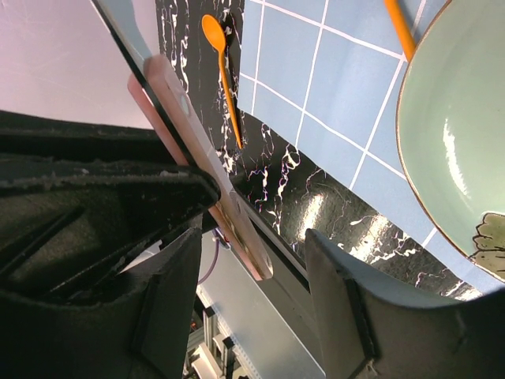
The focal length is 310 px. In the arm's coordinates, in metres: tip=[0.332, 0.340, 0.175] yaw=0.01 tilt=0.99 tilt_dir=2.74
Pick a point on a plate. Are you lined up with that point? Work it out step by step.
Plate: pixel (451, 102)
Going straight down, the gripper lands at: (412, 161)
Error right in the image: about 0.010 m
Error up in the image: about 0.042 m
Image right, in the arm's axes = (cos(yaw), sin(yaw)) = (cos(0.01), sin(0.01)) = (1.000, 0.010)
Image up, in the arm's axes = (-sin(yaw), cos(yaw)) = (-0.010, 1.000)
Move = error right * image right + error up * image up = 0.010 * (1.000, 0.010) + 0.042 * (-0.010, 1.000) = (0.010, 0.042) m
Goal = tip + move = (0.332, 0.340) + (0.010, 0.042) = (0.342, 0.382) m
Length of the move = sqrt(0.010^2 + 0.042^2) = 0.043 m
Lined up (within 0.02 m)? 0.043 >= 0.02, so no
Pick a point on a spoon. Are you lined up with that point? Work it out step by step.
Spoon: pixel (213, 31)
Going straight down, the gripper lands at: (412, 161)
Error right in the image: about -0.287 m
Error up in the image: about 0.073 m
Image right, in the arm's axes = (cos(yaw), sin(yaw)) = (cos(0.01), sin(0.01)) = (1.000, 0.010)
Image up, in the arm's axes = (-sin(yaw), cos(yaw)) = (-0.010, 1.000)
Move = error right * image right + error up * image up = -0.287 * (1.000, 0.010) + 0.073 * (-0.010, 1.000) = (-0.288, 0.070) m
Goal = tip + move = (0.332, 0.340) + (-0.288, 0.070) = (0.044, 0.410) m
Length of the move = sqrt((-0.288)^2 + 0.070^2) = 0.296 m
Lined up (within 0.02 m)? 0.296 >= 0.02, so no
